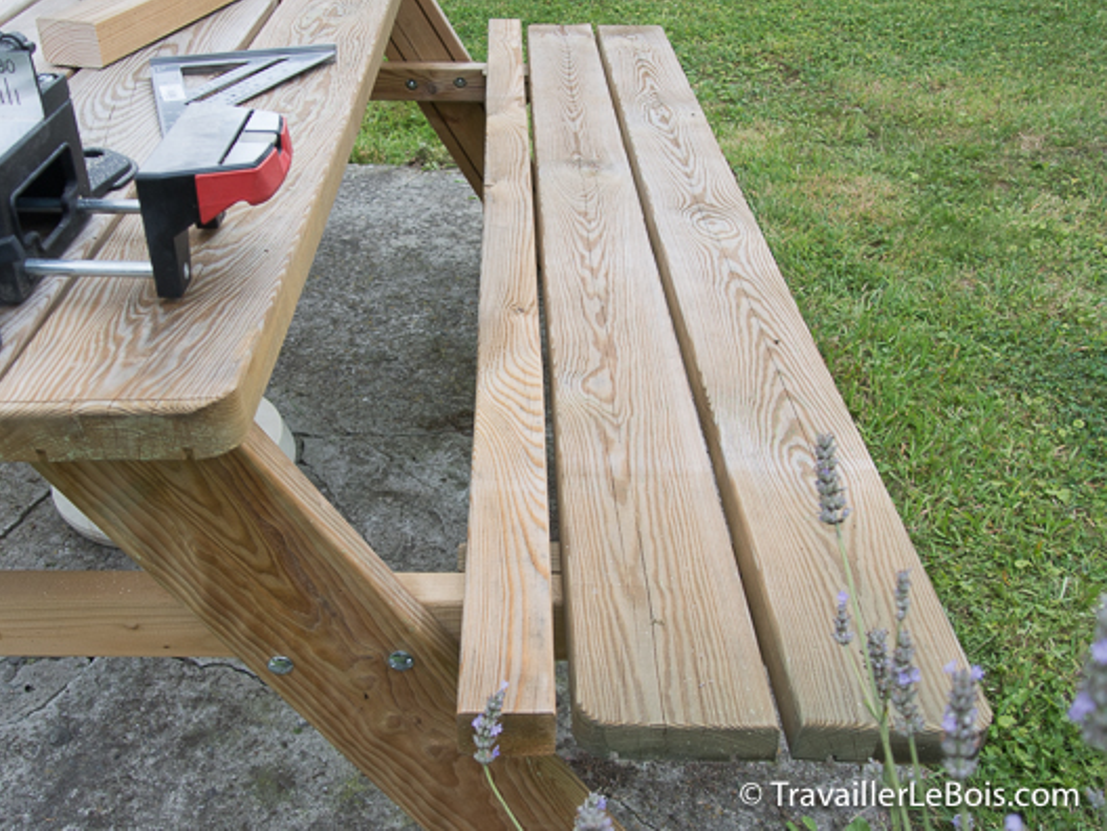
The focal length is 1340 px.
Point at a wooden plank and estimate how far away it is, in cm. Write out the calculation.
Location: (630, 454)
Edge pixels: (554, 32), (686, 756)
Span in the image = √((686 − 554)² + (756 − 32)²) = 736 px
Actual span ≈ 76.3 cm
Depth = focal length × actual span / span in the image = 1340 × 76.3 / 736 = 138.9 cm
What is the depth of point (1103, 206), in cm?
342.6
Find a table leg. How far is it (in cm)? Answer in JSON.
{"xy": [432, 49], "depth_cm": 305.4}
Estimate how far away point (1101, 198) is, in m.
3.47
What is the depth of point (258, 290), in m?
1.22
